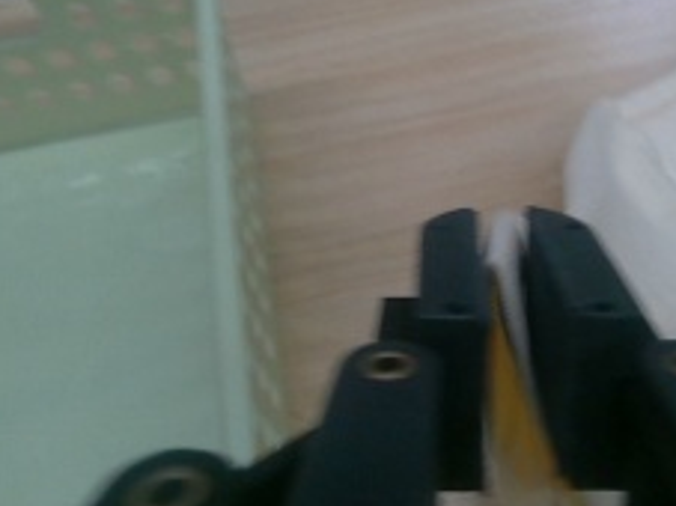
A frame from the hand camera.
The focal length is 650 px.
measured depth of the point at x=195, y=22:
23.5 cm
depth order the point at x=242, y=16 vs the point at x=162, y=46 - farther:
The point at x=242, y=16
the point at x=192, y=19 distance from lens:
23.3 cm
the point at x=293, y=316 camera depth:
22.5 cm
